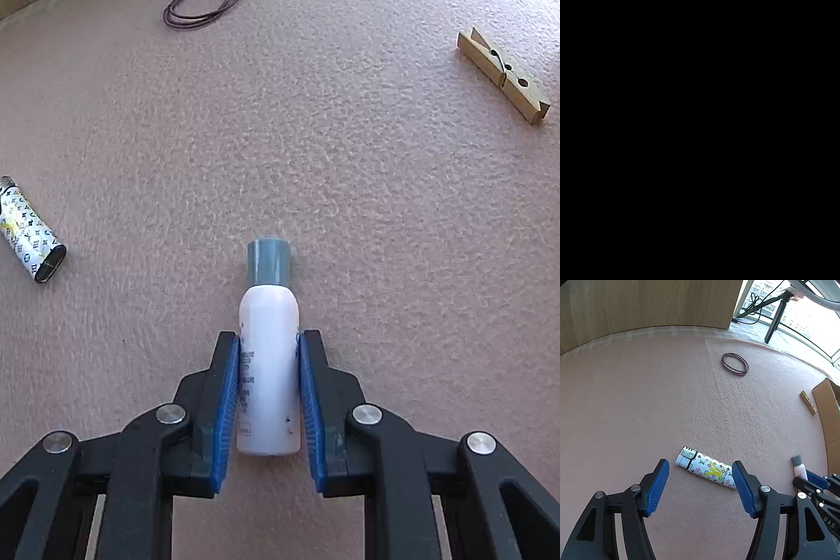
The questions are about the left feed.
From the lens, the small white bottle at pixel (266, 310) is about 4.5 inches away.
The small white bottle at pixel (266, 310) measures 0.7 inches across.
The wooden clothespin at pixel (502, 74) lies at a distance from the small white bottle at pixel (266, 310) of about 5.9 inches.
